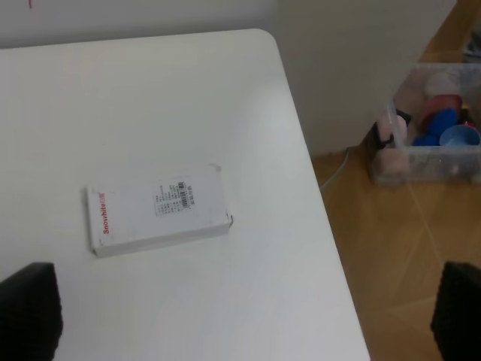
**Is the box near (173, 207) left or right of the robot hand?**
Left

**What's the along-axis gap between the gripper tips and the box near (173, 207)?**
366 millimeters

